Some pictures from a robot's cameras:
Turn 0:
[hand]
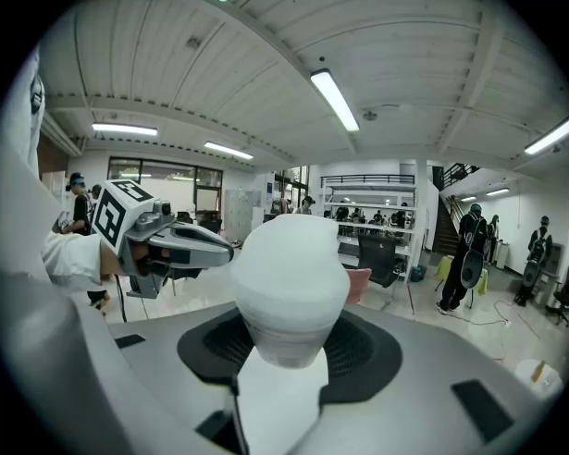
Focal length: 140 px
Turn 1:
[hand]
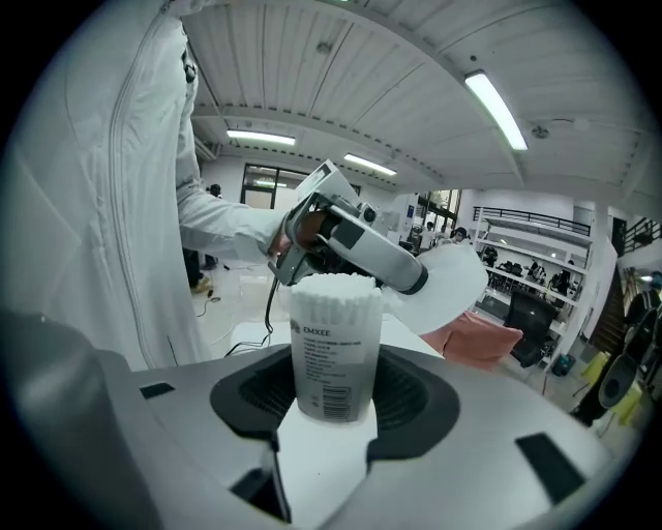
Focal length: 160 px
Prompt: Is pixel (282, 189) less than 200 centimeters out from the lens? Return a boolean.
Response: false

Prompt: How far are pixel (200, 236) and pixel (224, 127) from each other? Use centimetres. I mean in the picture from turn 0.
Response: 340 centimeters

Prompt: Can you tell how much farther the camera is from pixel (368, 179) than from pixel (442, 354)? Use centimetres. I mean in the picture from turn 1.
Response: 399 centimeters

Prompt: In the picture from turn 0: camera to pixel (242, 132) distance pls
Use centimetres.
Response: 287 centimeters

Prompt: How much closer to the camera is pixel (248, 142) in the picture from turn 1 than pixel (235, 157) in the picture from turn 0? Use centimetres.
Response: 140 centimeters

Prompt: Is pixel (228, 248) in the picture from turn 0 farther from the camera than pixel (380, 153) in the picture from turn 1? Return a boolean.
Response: false

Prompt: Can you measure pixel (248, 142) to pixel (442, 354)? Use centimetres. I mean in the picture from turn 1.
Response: 530 centimeters

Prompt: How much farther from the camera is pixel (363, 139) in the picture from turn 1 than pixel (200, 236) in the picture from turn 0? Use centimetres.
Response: 231 centimeters

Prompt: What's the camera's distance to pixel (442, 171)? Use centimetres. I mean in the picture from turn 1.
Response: 300 centimeters

